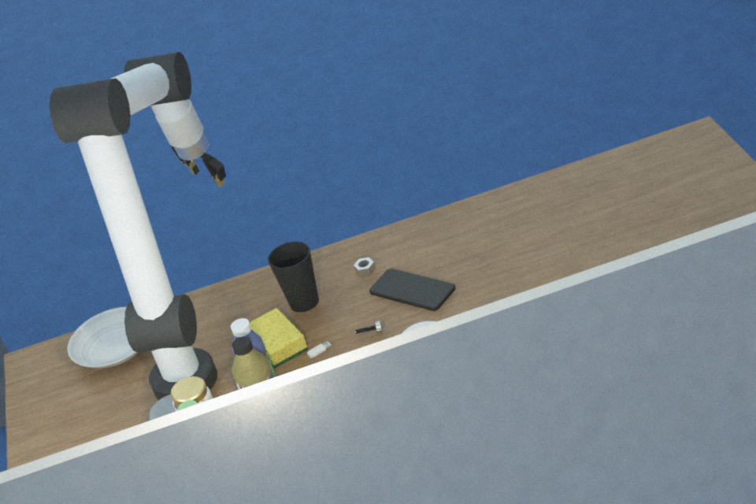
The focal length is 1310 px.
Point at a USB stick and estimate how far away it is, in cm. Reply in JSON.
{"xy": [318, 350], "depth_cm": 219.3}
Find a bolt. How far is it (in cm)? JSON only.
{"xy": [371, 327], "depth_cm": 220.4}
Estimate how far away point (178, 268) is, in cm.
380.6
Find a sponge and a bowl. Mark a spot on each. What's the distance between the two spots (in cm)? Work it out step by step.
Sponge: at (279, 337), depth ~ 220.2 cm
Bowl: at (101, 341), depth ~ 235.4 cm
Difference across the image ~ 33.1 cm
Depth difference = 235.4 - 220.2 = 15.2 cm
Distance = sqrt(difference across the image**2 + depth difference**2) = sqrt(33.1**2 + 15.2**2) = 36.4 cm
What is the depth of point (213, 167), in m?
2.42
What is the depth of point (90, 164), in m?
1.97
